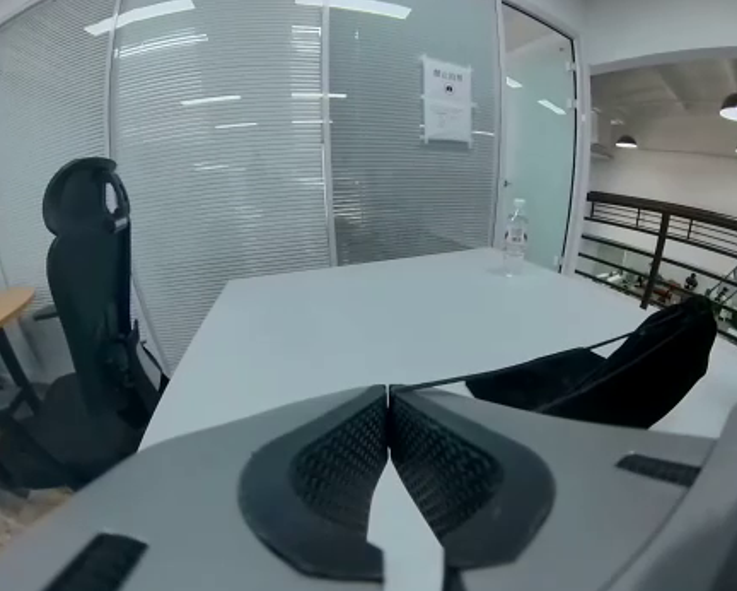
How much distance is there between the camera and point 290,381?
38.3cm

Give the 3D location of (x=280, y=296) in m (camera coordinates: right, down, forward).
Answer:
(-0.227, 0.005, 0.656)

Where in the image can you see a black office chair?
(84,320)

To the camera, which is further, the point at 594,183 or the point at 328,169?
the point at 594,183

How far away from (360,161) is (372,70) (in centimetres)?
47.6

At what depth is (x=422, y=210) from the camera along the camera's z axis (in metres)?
1.368

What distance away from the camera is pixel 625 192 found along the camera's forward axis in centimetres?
324.6

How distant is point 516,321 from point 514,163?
1.618m

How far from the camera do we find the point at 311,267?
52.23 inches

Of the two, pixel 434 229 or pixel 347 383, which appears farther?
pixel 434 229

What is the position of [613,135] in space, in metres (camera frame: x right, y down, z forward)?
(4.330, -2.690, 2.849)

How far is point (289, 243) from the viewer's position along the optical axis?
1.246 metres

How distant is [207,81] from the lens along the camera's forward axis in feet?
2.707

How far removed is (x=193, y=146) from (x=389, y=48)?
3.540ft

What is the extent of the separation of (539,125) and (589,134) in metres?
0.499

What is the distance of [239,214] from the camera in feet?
3.691

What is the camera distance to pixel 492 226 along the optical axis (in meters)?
1.557

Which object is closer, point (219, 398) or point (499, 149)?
point (219, 398)
